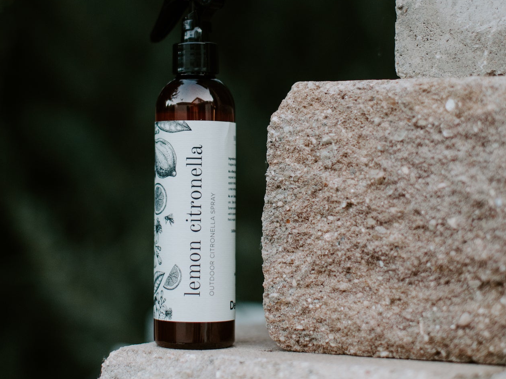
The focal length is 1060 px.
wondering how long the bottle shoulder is ~1.8 inches
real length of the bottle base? ~1.8 inches
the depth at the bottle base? ~23.8 inches
